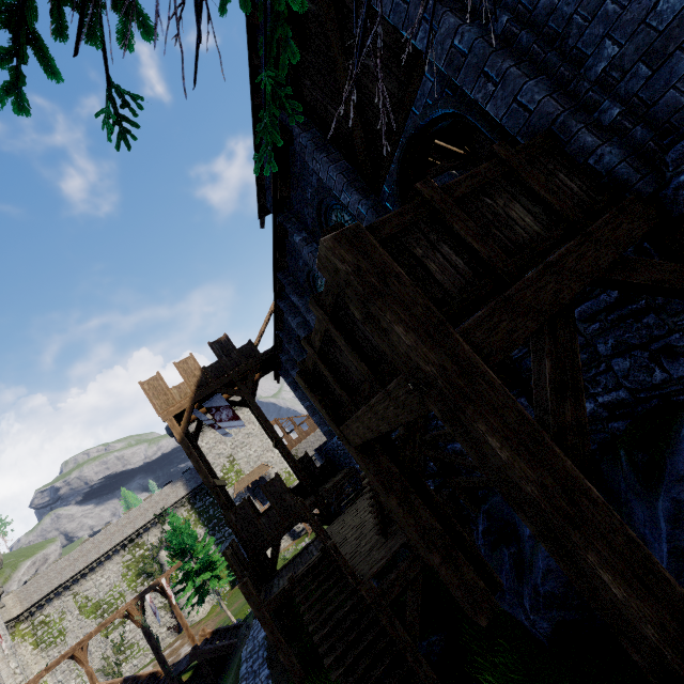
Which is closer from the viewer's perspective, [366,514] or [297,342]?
[366,514]

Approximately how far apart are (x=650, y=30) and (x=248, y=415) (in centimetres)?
5272

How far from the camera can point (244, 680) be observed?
14.3 m

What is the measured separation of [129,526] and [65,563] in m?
7.65

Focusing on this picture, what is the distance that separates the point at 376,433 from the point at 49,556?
355ft

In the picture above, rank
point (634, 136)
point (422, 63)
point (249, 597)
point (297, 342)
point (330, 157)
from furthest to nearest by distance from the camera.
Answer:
point (297, 342) > point (249, 597) > point (330, 157) > point (422, 63) > point (634, 136)

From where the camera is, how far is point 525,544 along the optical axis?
17.7ft

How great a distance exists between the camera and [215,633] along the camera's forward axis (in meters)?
25.0

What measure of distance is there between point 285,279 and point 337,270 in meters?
10.4

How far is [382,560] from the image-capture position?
8.08 metres

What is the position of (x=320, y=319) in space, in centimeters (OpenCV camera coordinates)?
(-22, -23, 339)

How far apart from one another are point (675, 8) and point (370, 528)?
39.2ft

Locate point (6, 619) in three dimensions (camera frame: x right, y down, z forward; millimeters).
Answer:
(-38147, 31576, 38938)

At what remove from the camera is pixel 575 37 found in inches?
129

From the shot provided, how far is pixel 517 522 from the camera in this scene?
6242 millimetres

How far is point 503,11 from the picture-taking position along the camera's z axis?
3564mm

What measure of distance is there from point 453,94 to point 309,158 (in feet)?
11.3

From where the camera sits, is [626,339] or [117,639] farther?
[117,639]

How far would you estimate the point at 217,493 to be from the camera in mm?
16656

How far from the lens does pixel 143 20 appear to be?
1.33m

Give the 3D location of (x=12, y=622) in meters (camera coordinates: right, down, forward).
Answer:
(-37.99, 32.33, 39.41)

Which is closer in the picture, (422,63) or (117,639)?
(422,63)

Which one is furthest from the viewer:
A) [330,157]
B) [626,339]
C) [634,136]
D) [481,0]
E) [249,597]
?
[249,597]
